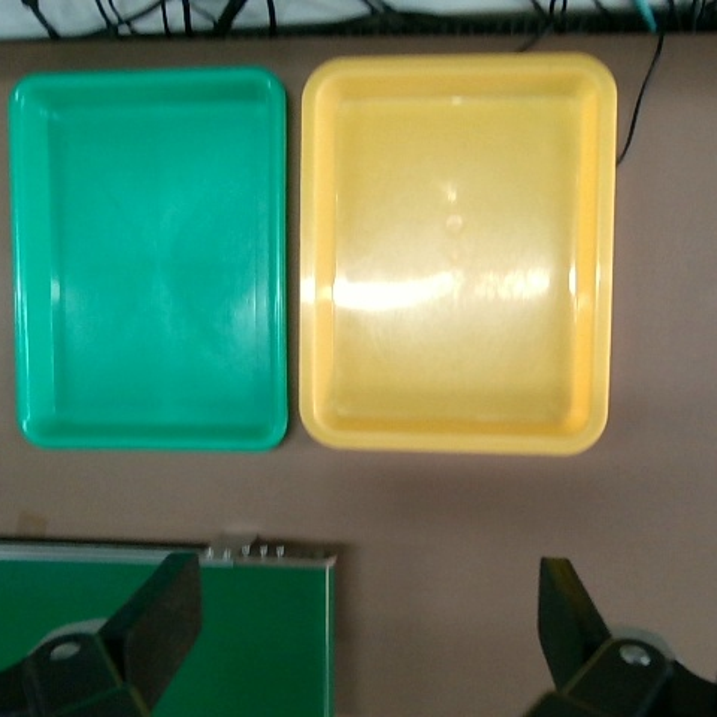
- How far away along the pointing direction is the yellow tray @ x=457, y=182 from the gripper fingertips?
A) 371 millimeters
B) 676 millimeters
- A
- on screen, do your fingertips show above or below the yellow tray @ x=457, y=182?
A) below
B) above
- A
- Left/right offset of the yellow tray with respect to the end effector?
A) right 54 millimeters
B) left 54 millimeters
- A
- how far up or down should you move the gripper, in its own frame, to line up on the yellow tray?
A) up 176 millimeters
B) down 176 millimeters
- A
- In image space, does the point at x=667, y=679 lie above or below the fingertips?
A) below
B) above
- A
